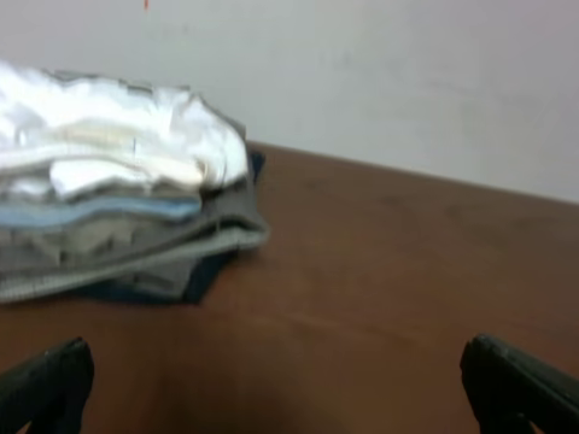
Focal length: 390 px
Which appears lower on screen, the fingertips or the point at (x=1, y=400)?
the point at (x=1, y=400)

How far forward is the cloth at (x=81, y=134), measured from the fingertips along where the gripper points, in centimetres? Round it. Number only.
24

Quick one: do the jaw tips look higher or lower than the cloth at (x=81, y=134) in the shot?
lower

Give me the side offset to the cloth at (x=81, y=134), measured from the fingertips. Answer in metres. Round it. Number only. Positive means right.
-0.16

